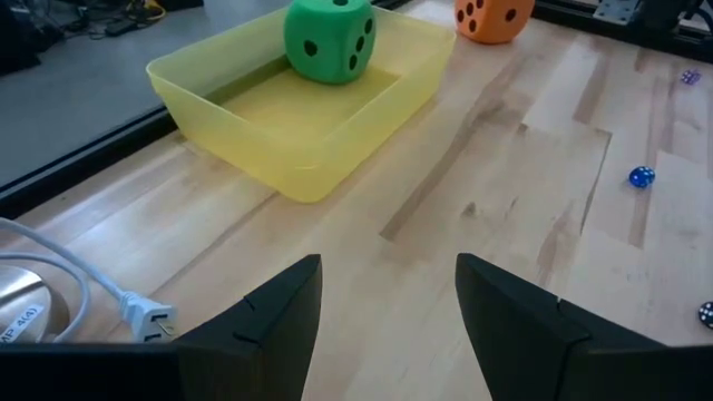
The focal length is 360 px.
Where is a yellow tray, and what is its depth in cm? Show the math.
Position in the image: (293, 128)
Edge pixels: (199, 144), (453, 44)
Apparent span = √((453 - 199)² + (144 - 44)²) = 273 px
Real span ≈ 26.8 cm
Distance from the camera = focal length × real span / apparent span = 360 × 26.8 / 273 = 35.3 cm
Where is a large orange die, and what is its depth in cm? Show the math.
Position in the image: (491, 20)
Edge pixels: (457, 22), (526, 22)
Apparent span = 526 - 457 = 69 px
Real span ≈ 9.6 cm
Distance from the camera = focal length × real span / apparent span = 360 × 9.6 / 69 = 50.1 cm
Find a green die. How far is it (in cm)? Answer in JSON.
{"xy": [330, 27], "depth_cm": 36.6}
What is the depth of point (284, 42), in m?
0.420
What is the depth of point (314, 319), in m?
0.093
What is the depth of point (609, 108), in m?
0.419
